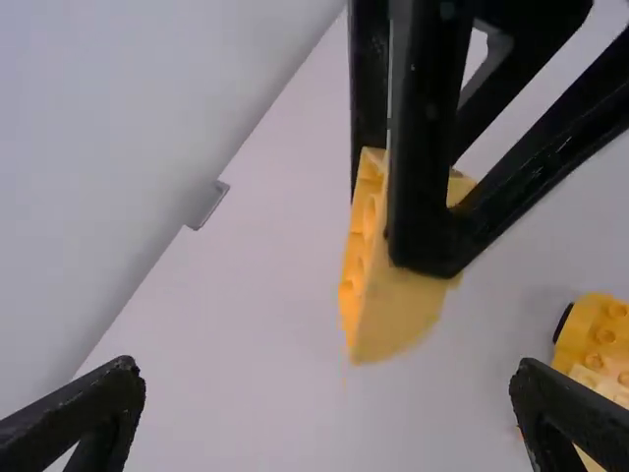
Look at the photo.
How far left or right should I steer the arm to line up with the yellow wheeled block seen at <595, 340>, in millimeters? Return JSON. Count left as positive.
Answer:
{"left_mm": -149}
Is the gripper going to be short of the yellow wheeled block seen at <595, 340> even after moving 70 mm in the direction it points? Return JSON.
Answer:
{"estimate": true}
